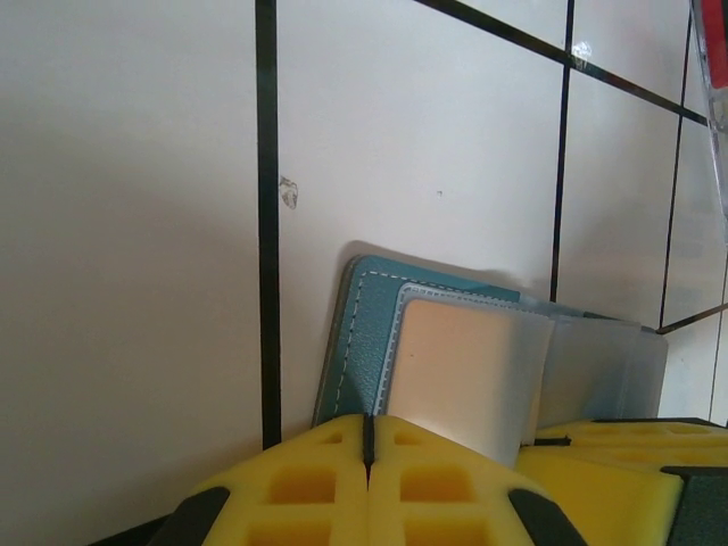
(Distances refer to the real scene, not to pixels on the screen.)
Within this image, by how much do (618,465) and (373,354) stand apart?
0.063m

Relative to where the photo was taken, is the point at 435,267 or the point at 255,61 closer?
the point at 255,61

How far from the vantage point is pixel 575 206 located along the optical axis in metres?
0.147

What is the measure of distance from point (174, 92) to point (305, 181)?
0.086ft

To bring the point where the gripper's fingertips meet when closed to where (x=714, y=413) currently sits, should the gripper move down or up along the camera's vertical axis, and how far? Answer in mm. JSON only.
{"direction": "down", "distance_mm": 54}

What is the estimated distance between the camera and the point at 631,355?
165 mm

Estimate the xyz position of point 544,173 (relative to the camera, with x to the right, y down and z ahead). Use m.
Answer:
(0.054, -0.030, 0.133)

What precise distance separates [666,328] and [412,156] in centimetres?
18.3

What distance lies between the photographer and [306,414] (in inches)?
3.55

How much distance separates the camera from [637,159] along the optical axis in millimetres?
173

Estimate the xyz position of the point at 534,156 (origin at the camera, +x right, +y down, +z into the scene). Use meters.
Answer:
(0.050, -0.034, 0.130)

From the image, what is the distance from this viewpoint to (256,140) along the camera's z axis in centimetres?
7.7

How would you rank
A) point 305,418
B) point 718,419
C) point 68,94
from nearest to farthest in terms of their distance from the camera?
point 68,94 → point 305,418 → point 718,419

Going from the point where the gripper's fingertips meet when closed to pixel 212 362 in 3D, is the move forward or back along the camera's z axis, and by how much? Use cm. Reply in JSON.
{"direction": "back", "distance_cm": 1.7}

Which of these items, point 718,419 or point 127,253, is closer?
point 127,253

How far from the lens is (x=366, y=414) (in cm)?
8.9

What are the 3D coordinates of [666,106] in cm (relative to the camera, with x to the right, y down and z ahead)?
(12.7, -7.0, 18.5)

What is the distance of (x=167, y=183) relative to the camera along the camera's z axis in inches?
2.73

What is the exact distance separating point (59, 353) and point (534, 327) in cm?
10.6

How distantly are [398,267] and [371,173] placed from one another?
2.1cm

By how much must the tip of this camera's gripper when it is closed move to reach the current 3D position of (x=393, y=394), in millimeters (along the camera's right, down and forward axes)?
(5, -9, 3)

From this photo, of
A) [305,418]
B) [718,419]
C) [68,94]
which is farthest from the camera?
[718,419]

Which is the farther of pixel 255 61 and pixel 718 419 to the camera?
pixel 718 419

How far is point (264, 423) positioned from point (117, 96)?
6.0 cm

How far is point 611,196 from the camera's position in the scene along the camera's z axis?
6.40 inches

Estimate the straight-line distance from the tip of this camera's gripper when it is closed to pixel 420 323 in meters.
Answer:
0.027

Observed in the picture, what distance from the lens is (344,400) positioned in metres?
0.092
